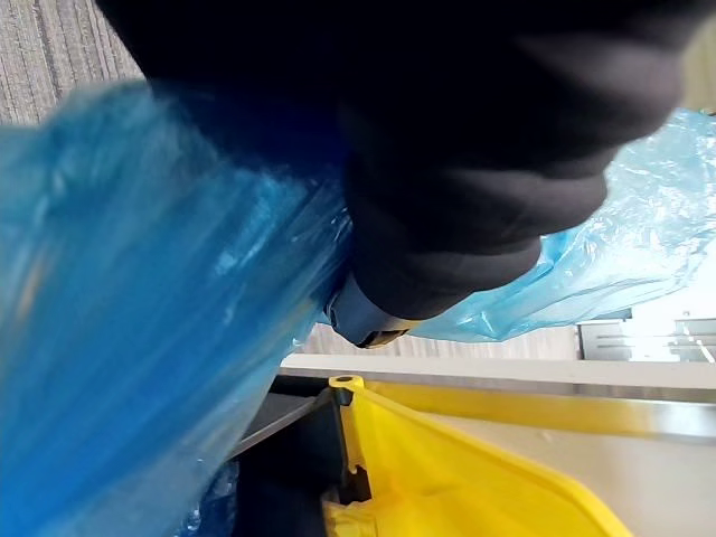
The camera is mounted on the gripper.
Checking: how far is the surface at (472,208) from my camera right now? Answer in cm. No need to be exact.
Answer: 7 cm.
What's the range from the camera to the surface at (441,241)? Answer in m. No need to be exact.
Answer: 0.07 m.
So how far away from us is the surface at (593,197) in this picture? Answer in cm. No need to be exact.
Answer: 7 cm.
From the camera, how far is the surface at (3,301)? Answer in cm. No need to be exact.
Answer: 12 cm.
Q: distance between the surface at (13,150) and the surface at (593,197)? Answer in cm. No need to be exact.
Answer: 19 cm.
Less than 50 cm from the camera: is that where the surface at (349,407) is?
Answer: Yes.
